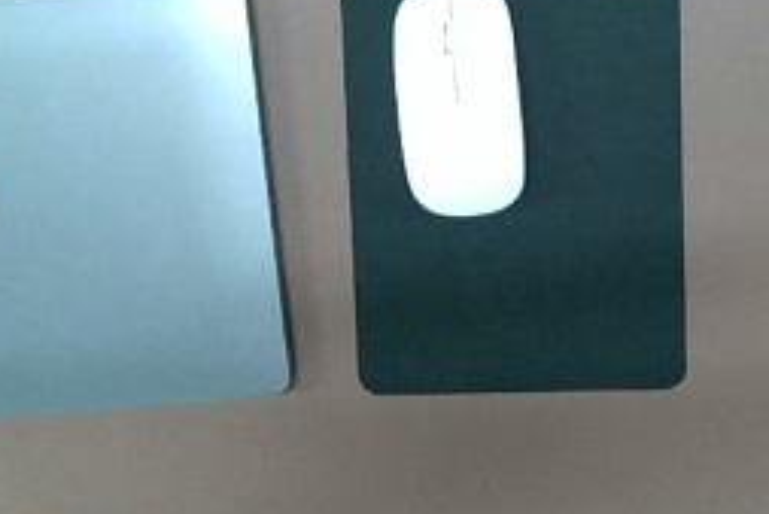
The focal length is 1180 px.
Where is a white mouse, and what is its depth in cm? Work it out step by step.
Location: (457, 92)
Edge pixels: (399, 104), (517, 94)
Span in the image = √((517 − 399)² + (104 − 94)²) = 118 px
Real span ≈ 5.6 cm
Distance from the camera = focal length × real span ÷ span in the image = 1180 × 5.6 ÷ 118 = 56.0 cm
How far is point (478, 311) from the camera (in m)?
0.586
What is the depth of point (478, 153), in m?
0.560
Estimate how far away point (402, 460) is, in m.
0.595
